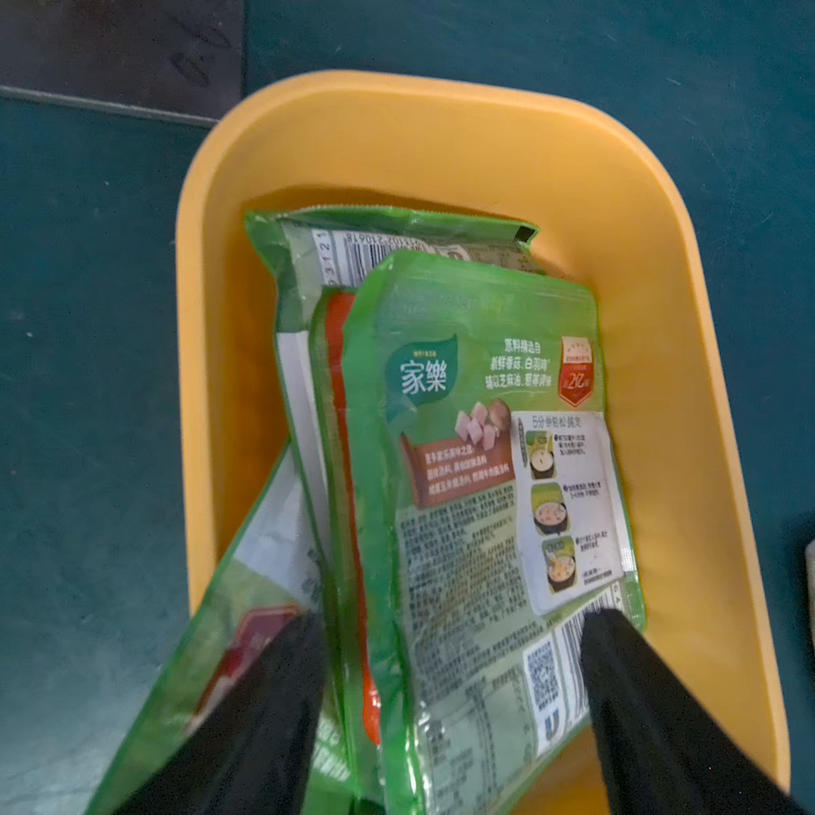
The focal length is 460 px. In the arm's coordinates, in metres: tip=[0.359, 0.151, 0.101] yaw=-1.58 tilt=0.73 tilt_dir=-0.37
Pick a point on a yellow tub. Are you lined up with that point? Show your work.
Yellow tub: pixel (339, 137)
Where the gripper would land, going straight down: (420, 614)
Offset right in the image: about -0.027 m
Offset up in the image: about 0.131 m
Image right, in the arm's axes = (cos(yaw), sin(yaw)) = (cos(-1.58), sin(-1.58)) = (-0.009, -1.000)
Image up, in the arm's axes = (-sin(yaw), cos(yaw)) = (1.000, -0.009)
Move = offset right * image right + offset up * image up = -0.027 * (-0.009, -1.000) + 0.131 * (1.000, -0.009) = (0.131, 0.026) m
New position = tip + move = (0.359, 0.151) + (0.131, 0.026) = (0.490, 0.177) m
Length of the move = sqrt(0.131^2 + 0.026^2) = 0.134 m
Lined up (within 0.02 m)? 0.134 >= 0.02, so no
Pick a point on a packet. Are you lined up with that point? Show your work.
Packet: pixel (493, 530)
Where the gripper would land, going straight down: (420, 614)
Offset right in the image: about 0.026 m
Offset up in the image: about 0.018 m
Image right, in the arm's axes = (cos(yaw), sin(yaw)) = (cos(-1.58), sin(-1.58)) = (-0.009, -1.000)
Image up, in the arm's axes = (-sin(yaw), cos(yaw)) = (1.000, -0.009)
Move = offset right * image right + offset up * image up = 0.026 * (-0.009, -1.000) + 0.018 * (1.000, -0.009) = (0.018, -0.026) m
New position = tip + move = (0.359, 0.151) + (0.018, -0.026) = (0.377, 0.125) m
Length of the move = sqrt(0.018^2 + (-0.026)^2) = 0.032 m
Lined up (within 0.02 m)? 0.032 >= 0.02, so no
